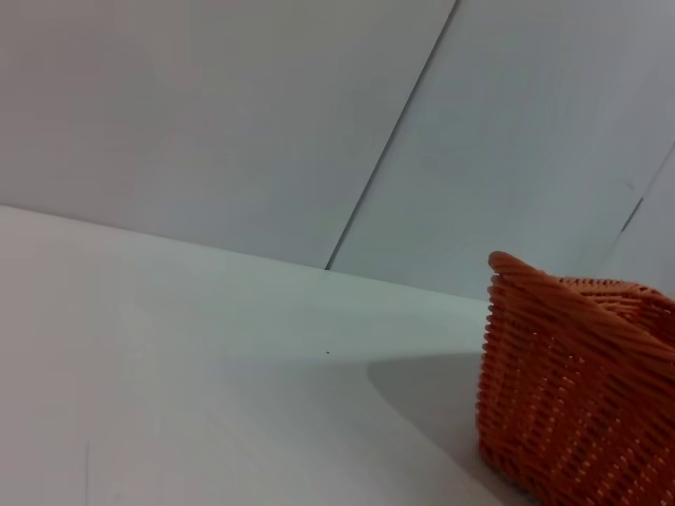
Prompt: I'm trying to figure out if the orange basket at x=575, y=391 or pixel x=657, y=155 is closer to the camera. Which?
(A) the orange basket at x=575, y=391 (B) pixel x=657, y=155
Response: A

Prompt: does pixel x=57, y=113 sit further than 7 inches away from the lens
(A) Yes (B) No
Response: A

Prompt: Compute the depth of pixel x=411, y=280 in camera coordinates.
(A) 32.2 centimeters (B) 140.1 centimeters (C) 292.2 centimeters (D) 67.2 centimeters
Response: D

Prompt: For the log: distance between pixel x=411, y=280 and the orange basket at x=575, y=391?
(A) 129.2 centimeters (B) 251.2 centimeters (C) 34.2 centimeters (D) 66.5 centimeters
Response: C

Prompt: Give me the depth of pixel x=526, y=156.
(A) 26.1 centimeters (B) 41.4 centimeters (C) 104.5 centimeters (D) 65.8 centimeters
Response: D

